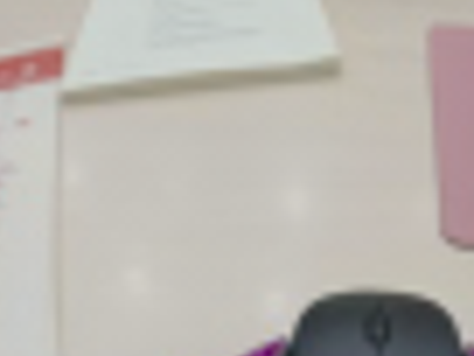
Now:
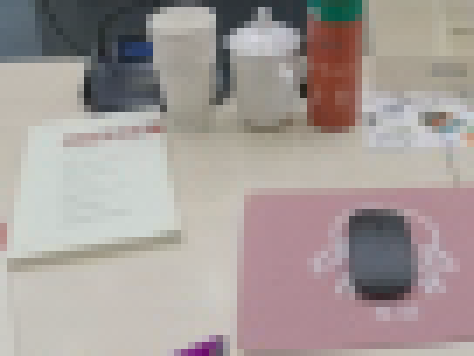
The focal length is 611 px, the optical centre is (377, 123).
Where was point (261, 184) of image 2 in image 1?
[446, 17]
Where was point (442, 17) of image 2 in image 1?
out of view
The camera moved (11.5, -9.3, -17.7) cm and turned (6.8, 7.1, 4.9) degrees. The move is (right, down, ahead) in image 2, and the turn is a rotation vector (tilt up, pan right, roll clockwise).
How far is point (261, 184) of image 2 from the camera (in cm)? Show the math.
In image 1: (446, 17)
Lens distortion: small
Without the rotation = (446, 17) rotated by (-6.8, -7.1, -4.9) degrees = (364, 89)
Disparity in x = 364 - 261 = 103 px
Pixels from centre = 364 - 377 = -13 px
Depth = (focal length * move right - pixels from centre * move ahead) / disparity = (611 * 11.5 - (-13) * (-17.7)) / 103 = (7026.5 - 230.1) / 103 = 6796.4 / 103 = 66.0 cm
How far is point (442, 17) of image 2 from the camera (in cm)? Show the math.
In image 1: out of view, so can't triangulate
Estimated depth ≈ 88.4 cm
